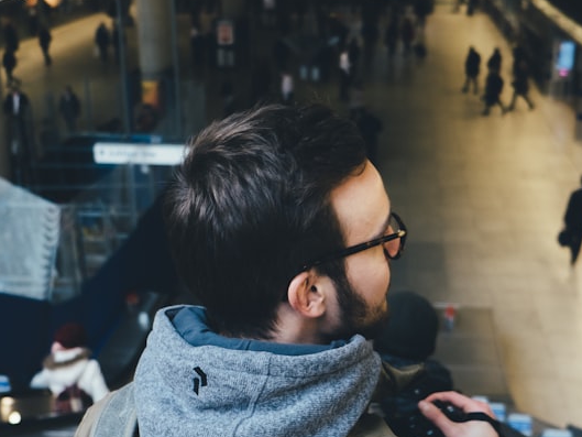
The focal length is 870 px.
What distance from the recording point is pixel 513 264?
12.2 m

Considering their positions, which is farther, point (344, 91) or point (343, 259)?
point (344, 91)

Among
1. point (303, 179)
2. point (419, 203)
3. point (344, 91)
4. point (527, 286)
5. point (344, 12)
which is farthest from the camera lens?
point (344, 12)

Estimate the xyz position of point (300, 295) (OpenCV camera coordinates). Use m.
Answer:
(0.01, 0.11, 1.30)

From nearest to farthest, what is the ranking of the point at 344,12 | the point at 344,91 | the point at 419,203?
the point at 419,203
the point at 344,91
the point at 344,12

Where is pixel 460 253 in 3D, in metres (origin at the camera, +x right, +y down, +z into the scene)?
(2.42, 0.50, 12.51)

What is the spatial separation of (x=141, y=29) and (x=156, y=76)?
124 centimetres

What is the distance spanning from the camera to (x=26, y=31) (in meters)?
28.8

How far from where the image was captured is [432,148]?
17775 mm

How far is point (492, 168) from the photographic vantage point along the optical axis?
54.1ft

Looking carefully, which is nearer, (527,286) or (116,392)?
(116,392)

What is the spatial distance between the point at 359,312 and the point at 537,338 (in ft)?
30.7

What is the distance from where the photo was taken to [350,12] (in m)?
38.3

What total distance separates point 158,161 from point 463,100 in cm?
1377

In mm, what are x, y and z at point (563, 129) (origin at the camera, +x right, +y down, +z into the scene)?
(6113, -2000, 19613)

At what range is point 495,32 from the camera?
3524cm

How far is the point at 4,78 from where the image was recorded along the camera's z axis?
24023mm

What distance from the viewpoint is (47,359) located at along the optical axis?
5.79 meters

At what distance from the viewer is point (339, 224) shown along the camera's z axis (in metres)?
1.29

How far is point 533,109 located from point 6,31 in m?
14.6

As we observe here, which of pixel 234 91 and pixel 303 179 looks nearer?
pixel 303 179

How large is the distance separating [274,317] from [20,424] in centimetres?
322

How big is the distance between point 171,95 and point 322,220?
1492 centimetres
